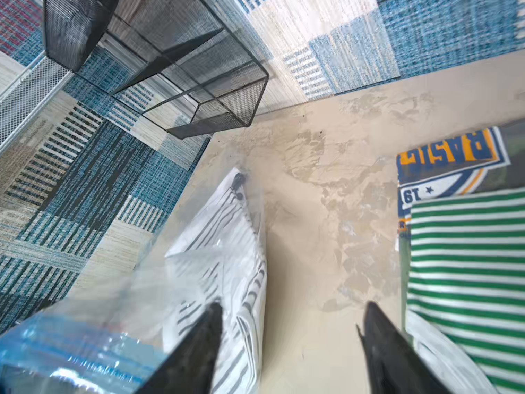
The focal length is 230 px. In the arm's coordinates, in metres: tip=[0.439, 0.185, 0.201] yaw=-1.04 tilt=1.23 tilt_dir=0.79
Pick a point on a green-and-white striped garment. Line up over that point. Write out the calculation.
Green-and-white striped garment: pixel (520, 277)
Where the gripper would land: (414, 357)
Offset right in the picture: about 0.094 m
Offset up in the picture: about 0.040 m
Picture right, in the arm's axes = (cos(yaw), sin(yaw)) = (cos(-1.04), sin(-1.04)) = (0.506, -0.862)
Picture up, in the arm's axes = (-sin(yaw), cos(yaw)) = (0.862, 0.506)
Move = offset right * picture right + offset up * picture up = 0.094 * (0.506, -0.862) + 0.040 * (0.862, 0.506) = (0.082, -0.061) m
Target = tip + move = (0.439, 0.185) + (0.082, -0.061) = (0.521, 0.124) m
Distance to move = sqrt(0.082^2 + (-0.061)^2) = 0.102 m
Lined up to begin with (within 0.02 m)? 0.102 >= 0.02, so no
